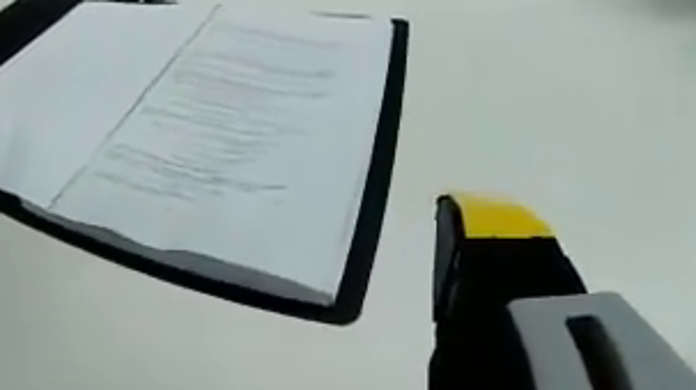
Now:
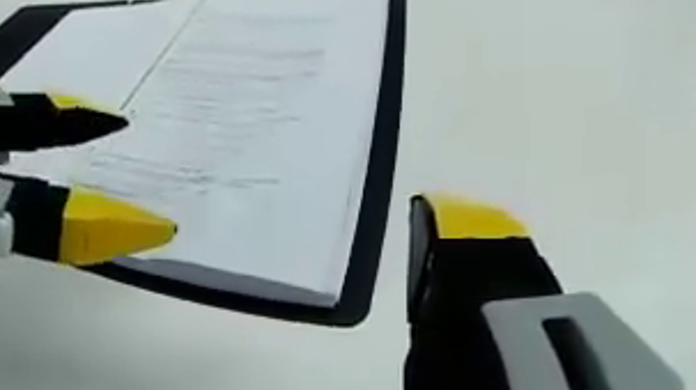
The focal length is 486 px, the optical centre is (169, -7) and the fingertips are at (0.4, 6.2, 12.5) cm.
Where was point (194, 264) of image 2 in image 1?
[205, 256]
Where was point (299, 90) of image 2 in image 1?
[307, 107]
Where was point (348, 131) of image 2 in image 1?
[350, 150]
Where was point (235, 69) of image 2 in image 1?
[246, 80]
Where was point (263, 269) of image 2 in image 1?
[269, 266]
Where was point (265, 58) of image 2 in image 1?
[275, 73]
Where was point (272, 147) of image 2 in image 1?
[280, 157]
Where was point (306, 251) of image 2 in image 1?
[308, 253]
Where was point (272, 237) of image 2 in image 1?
[277, 238]
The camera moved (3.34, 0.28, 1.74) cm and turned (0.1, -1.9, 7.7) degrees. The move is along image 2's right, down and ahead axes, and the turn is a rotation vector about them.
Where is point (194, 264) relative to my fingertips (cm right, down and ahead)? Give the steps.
In image 1: (205, 256)
Lens distortion: too large to triangulate
Estimated depth ≈ 21.7 cm
Right of the camera ≈ 1.3 cm
Down from the camera ≈ 13.7 cm
Offset = (right, down, depth) - fingertips = (1.3, 13.7, 21.7) - (0.4, 6.2, 12.5) = (0.9, 7.5, 9.2) cm
Is that point where the fingertips would close? no
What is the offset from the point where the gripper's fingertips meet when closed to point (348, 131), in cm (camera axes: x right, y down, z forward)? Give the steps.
In image 1: (350, 150)
Lens distortion: too large to triangulate
Estimated depth ≈ 27.1 cm
Right of the camera ≈ 10.8 cm
Down from the camera ≈ 8.4 cm
Offset = (right, down, depth) - fingertips = (10.8, 8.4, 27.1) - (0.4, 6.2, 12.5) = (10.4, 2.2, 14.6) cm
Is that point where the fingertips would close? no
